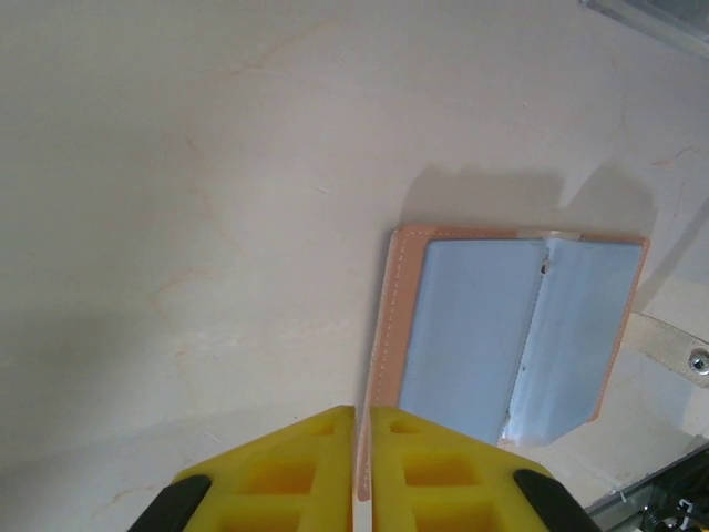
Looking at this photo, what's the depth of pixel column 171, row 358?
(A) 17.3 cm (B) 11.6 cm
B
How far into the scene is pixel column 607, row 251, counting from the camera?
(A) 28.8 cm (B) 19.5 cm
B
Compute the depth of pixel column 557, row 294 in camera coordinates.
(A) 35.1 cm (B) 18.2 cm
B
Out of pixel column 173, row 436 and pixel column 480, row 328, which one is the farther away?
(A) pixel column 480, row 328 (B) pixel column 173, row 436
A
